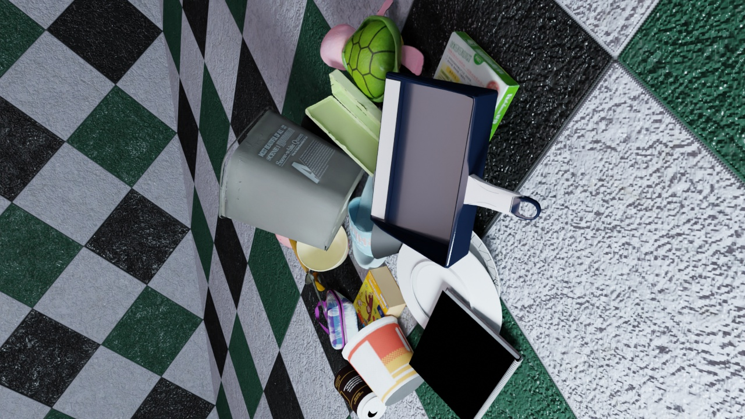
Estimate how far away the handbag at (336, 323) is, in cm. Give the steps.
Opposite edges: (326, 291), (352, 337)
Real size parallel to the image plane: about 12.5 cm
Size in the image = sqrt((352 - 326)^2 + (337 - 291)^2) = 53 px
Focal length: about 530 px
Distance from the camera = focal length * real size / size in the image = 530 * 12.5 / 53 = 125.0 cm
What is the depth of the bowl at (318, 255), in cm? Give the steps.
Opposite edges: (297, 258), (348, 239)
Real size parallel to the image plane: about 12.0 cm
Size in the image = sqrt((348 - 297)^2 + (258 - 239)^2) = 54 px
Distance from the camera = focal length * real size / size in the image = 530 * 12.0 / 54 = 117.8 cm
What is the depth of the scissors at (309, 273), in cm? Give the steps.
Opposite edges: (290, 239), (318, 316)
Real size parallel to the image plane: about 18.8 cm
Size in the image = sqrt((318 - 290)^2 + (316 - 239)^2) = 82 px
Distance from the camera = focal length * real size / size in the image = 530 * 18.8 / 82 = 121.5 cm
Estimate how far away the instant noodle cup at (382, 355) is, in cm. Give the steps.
Opposite edges: (364, 327), (409, 394)
Real size parallel to the image plane: about 15.2 cm
Size in the image = sqrt((409 - 364)^2 + (394 - 327)^2) = 81 px
Distance from the camera = focal length * real size / size in the image = 530 * 15.2 / 81 = 99.5 cm
